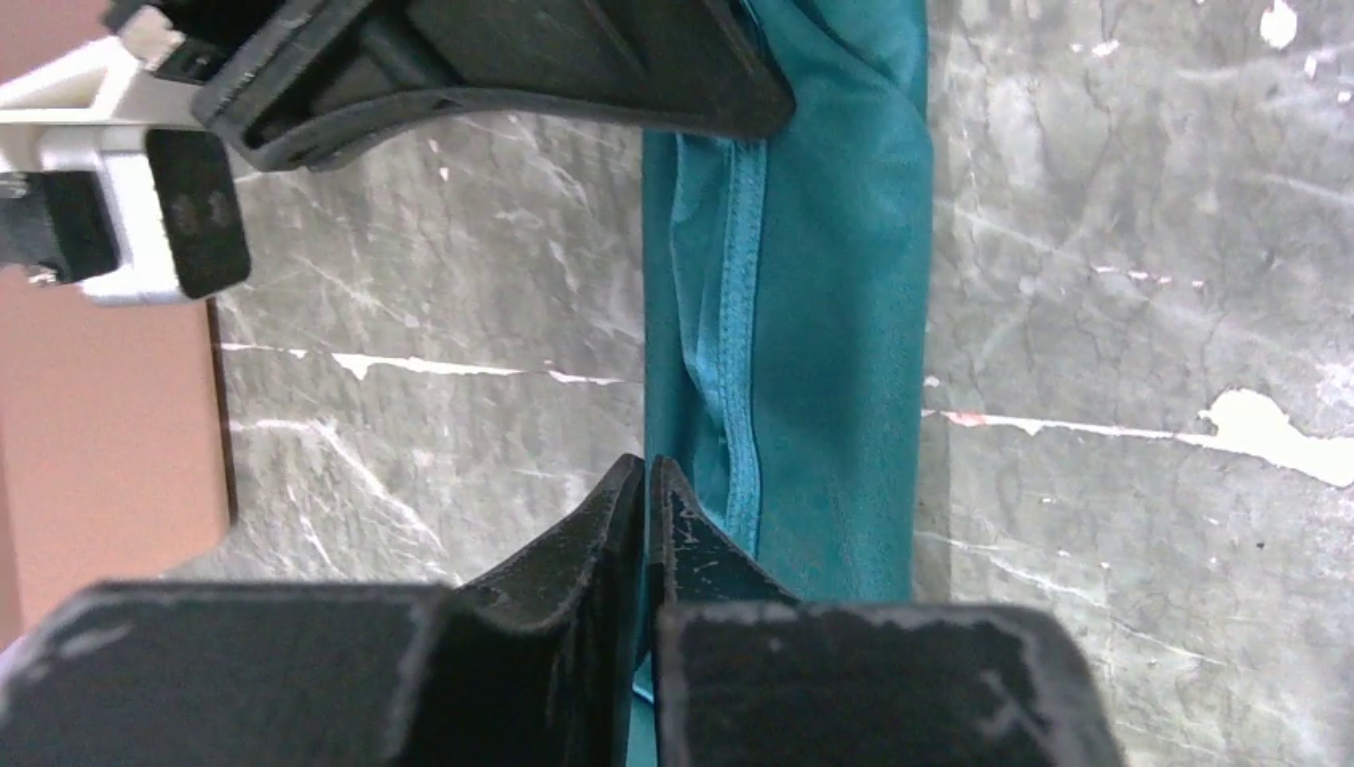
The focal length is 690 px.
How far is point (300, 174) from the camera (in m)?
0.280
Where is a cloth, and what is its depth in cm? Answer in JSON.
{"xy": [787, 219], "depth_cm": 17.5}
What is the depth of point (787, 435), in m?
0.184
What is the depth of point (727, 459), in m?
0.198
